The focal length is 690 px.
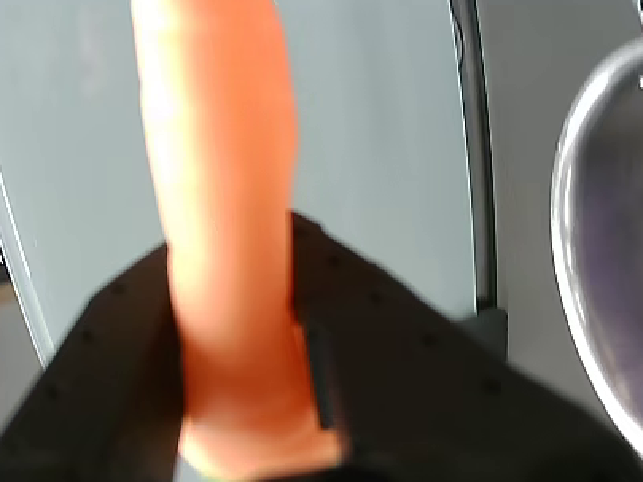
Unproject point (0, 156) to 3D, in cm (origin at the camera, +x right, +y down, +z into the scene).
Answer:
(-20.9, -5.9, 41.0)

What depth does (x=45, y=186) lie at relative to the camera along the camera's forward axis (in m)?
0.43

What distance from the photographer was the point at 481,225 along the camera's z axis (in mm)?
571

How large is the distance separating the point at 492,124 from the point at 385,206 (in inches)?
4.32

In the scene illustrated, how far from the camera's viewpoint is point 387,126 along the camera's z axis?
1.709 feet

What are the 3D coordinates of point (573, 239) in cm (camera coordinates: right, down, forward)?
(12.9, -0.2, 33.3)

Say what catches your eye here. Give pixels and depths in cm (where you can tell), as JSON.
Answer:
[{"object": "pan", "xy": [629, 301], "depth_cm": 34.0}, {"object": "carrot", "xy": [218, 206]}]

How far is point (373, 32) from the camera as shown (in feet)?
1.61

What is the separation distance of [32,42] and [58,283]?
0.17 meters

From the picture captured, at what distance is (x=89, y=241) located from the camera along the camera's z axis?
1.510ft

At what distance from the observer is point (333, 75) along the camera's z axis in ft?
1.62

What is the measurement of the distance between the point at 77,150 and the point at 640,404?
37.8 centimetres

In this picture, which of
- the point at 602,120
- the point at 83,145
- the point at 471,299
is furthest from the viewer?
the point at 471,299

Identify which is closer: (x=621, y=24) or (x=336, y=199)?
(x=621, y=24)

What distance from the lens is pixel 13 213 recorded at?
0.43 metres

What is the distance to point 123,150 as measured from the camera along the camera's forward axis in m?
0.45

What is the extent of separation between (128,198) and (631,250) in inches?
12.83
